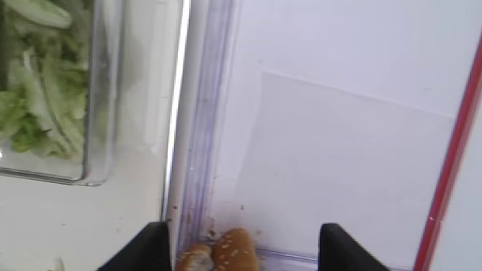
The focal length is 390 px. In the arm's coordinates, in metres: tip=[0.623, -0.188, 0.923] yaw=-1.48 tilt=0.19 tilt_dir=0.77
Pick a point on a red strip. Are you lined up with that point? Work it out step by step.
Red strip: pixel (481, 66)
Where the gripper would land: (269, 144)
Error right in the image ≈ 0.130 m
Error up in the image ≈ 0.053 m
Image right, in the arm's axes = (cos(yaw), sin(yaw)) = (cos(-1.48), sin(-1.48)) = (0.091, -0.996)
Image up, in the arm's axes = (-sin(yaw), cos(yaw)) = (0.996, 0.091)
Move = error right · image right + error up · image up = 0.130 · (0.091, -0.996) + 0.053 · (0.996, 0.091) = (0.065, -0.125) m
Goal = tip + move = (0.623, -0.188) + (0.065, -0.125) = (0.688, -0.313) m
Distance to move = √(0.065² + (-0.125)²) = 0.141 m
Lined up (within 0.02 m)? 0.141 ≥ 0.02, so no
